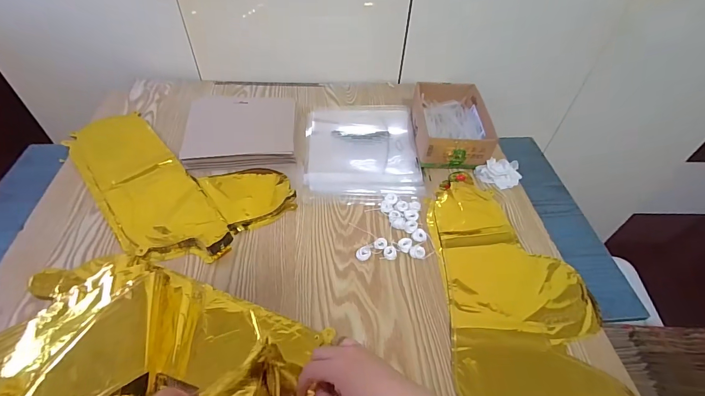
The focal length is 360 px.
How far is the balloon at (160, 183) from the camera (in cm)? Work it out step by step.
Edge pixels: (72, 135), (277, 218)
Actual span ≈ 37.6 cm
Apparent span = sqrt((277 - 72)^2 + (218 - 135)^2) = 221 px
Distance from the camera = focal length * actual span / apparent span = 360 * 37.6 / 221 = 61.2 cm
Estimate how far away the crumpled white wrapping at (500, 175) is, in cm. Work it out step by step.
Edge pixels: (474, 171), (521, 176)
Actual span ≈ 8.5 cm
Apparent span = sqrt((521 - 474)^2 + (176 - 171)^2) = 47 px
Distance from the camera = focal length * actual span / apparent span = 360 * 8.5 / 47 = 65.1 cm
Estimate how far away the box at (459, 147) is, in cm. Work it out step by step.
Edge pixels: (412, 125), (493, 125)
Actual span ≈ 15.4 cm
Apparent span = 493 - 412 = 81 px
Distance from the camera = focal length * actual span / apparent span = 360 * 15.4 / 81 = 68.4 cm
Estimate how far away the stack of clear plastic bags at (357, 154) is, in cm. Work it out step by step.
Edge pixels: (304, 177), (423, 177)
Actual span ≈ 23.2 cm
Apparent span = 423 - 304 = 119 px
Distance from the camera = focal length * actual span / apparent span = 360 * 23.2 / 119 = 70.2 cm
